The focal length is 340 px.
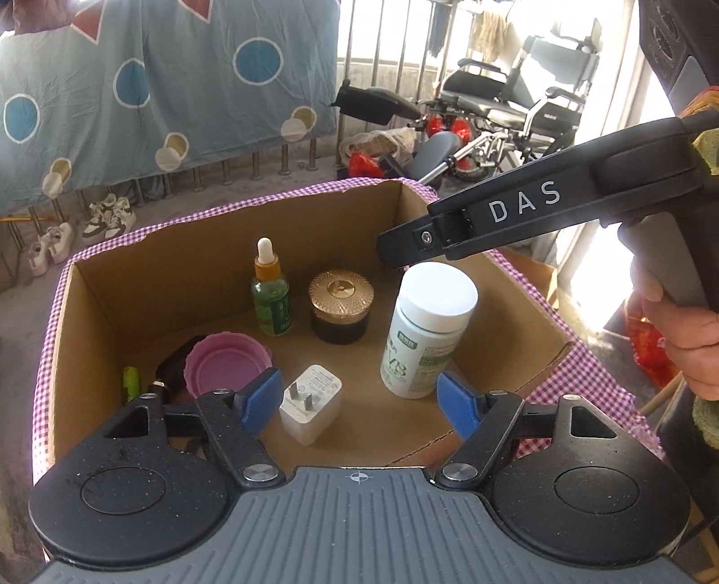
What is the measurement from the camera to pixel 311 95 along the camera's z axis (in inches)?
50.14

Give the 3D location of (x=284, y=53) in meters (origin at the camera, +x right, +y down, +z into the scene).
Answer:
(-0.315, -0.990, 1.082)

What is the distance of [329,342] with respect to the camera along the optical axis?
11.71 inches

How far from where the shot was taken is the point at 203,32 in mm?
867

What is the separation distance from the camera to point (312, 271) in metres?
0.318

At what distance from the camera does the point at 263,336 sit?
0.965 feet

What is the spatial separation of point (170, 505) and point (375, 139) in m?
1.560

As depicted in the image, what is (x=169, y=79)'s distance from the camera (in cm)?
93.3

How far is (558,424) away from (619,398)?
304 mm

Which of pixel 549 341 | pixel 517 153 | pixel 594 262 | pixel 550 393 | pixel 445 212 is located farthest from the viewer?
pixel 517 153

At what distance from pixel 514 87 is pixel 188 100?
4.696 ft

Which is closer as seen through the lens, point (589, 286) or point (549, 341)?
point (549, 341)

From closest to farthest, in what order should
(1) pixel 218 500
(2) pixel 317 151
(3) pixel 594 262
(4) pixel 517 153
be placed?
(1) pixel 218 500 < (3) pixel 594 262 < (4) pixel 517 153 < (2) pixel 317 151

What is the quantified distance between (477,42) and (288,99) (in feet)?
3.595

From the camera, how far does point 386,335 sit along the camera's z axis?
12.16 inches

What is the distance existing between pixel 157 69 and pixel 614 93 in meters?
1.563

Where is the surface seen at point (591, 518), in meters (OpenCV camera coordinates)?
(0.041, 0.040, 0.040)

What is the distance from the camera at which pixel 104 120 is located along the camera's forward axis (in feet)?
2.907

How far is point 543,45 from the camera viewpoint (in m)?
1.056

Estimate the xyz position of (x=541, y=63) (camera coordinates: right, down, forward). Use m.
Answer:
(0.807, -1.056, 1.088)

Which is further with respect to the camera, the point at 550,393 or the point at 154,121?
the point at 154,121

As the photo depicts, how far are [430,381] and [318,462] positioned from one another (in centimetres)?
10.1
